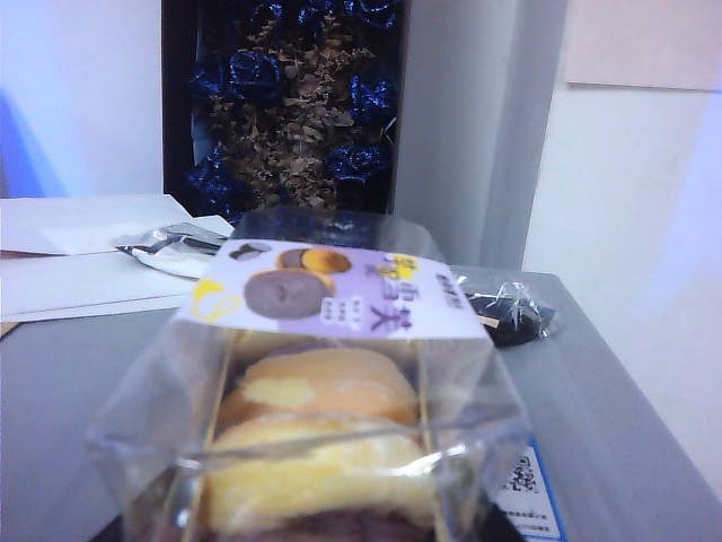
The camera is separated from the surface at (672, 201) by 41 centimetres.
Of the surface at (296, 524) and the surface at (388, 27), the one in front from the camera's view is the surface at (296, 524).
Between the surface at (389, 93) and the surface at (640, 516), the object deeper in the scene is the surface at (389, 93).
distance from the surface at (640, 516) to the surface at (388, 27) is roughly 43 centimetres
The real-world distance between the surface at (389, 93) and the surface at (296, 524) is approximately 45 centimetres.
The distance separating the surface at (670, 316) and the surface at (524, 224) is roughly 15 centimetres.
Along the camera's viewing axis, the surface at (670, 316) is 44 centimetres out.
